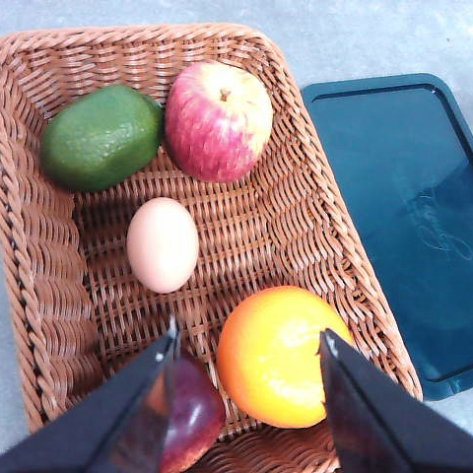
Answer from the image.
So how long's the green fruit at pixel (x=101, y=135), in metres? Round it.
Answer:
approximately 0.08 m
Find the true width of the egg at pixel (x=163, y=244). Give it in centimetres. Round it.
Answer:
approximately 4 cm
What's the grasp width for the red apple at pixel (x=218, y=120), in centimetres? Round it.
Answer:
approximately 7 cm
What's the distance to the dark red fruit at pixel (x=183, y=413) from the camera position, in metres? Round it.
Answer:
approximately 0.21 m
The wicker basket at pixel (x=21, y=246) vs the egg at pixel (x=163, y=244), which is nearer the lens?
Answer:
the wicker basket
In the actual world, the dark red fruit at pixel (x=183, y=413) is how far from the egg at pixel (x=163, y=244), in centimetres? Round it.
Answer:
approximately 9 cm
